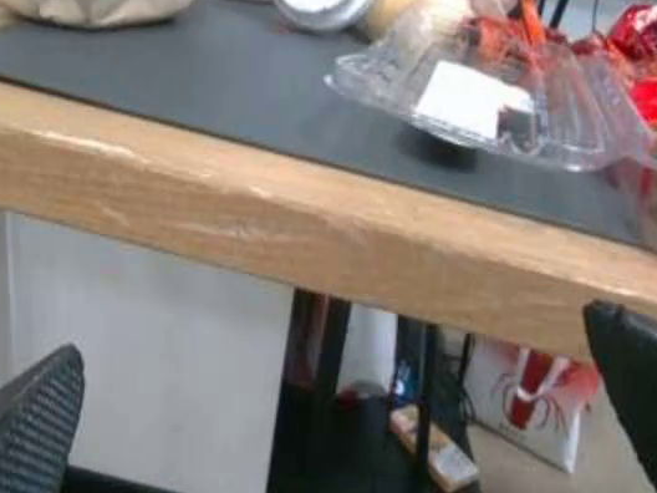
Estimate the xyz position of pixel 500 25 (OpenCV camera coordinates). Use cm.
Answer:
(10.7, -10.3, 39.6)

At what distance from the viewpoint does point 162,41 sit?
0.305 meters

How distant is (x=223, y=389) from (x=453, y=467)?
48.1 cm

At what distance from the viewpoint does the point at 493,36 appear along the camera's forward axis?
390mm

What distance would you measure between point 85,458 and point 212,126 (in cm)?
91.0

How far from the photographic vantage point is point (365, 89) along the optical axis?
0.721 feet

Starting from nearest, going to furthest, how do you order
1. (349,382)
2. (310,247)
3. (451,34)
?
1. (310,247)
2. (451,34)
3. (349,382)

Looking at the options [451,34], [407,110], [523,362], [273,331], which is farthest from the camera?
[523,362]

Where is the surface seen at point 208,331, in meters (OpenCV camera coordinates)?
(-0.185, 0.101, 0.920)

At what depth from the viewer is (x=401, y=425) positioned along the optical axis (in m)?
1.250

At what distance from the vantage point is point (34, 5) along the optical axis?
0.899ft

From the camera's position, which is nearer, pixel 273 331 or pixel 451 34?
pixel 451 34

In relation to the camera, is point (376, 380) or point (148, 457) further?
point (376, 380)

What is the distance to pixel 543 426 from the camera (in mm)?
1399

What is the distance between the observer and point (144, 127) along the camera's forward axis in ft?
0.683

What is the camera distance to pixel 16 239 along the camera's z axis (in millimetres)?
876

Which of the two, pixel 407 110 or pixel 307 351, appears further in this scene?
pixel 307 351

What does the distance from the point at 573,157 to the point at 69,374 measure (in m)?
0.170

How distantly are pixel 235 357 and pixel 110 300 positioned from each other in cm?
20.4

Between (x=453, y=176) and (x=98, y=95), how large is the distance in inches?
5.30

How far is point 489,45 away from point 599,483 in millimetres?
1260

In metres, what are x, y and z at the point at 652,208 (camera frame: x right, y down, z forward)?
(0.111, -0.009, 0.217)

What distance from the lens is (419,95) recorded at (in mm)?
281
